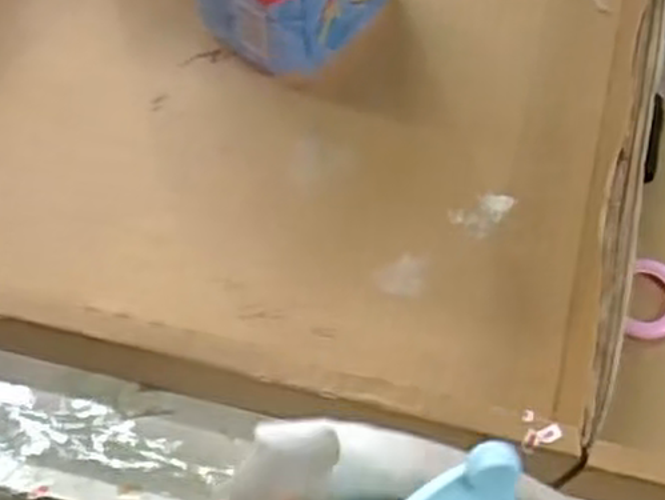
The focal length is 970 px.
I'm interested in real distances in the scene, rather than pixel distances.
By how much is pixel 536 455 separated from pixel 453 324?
8.6 centimetres

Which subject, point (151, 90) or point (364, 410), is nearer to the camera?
point (364, 410)

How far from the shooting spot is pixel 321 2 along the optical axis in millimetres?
422

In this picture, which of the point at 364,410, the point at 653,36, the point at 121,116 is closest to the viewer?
the point at 364,410

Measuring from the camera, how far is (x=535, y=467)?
1.138ft

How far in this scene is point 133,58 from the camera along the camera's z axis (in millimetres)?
479

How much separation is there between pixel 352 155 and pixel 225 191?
6.1 centimetres

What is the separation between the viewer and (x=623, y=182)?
39.3 cm

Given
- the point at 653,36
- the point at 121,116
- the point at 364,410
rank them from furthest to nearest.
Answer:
the point at 121,116
the point at 653,36
the point at 364,410

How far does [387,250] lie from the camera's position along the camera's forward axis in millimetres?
436

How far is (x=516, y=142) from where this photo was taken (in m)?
0.46

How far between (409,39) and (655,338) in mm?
186

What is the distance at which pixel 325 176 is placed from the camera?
1.483 ft

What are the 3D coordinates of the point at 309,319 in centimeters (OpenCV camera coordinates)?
(-1.0, 3.0, 42.3)

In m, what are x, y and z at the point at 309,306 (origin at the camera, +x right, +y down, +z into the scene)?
(-0.010, 0.025, 0.426)

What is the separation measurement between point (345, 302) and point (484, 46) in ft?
0.50

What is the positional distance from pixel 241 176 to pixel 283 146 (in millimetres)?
24

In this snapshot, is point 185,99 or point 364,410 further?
point 185,99

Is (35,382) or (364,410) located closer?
(364,410)

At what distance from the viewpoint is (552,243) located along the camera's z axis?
0.43 meters

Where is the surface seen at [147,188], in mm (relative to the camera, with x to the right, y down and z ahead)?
(-84, -28, 451)

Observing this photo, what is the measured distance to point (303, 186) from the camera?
1.478 ft

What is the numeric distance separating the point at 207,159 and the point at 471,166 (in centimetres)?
12.3
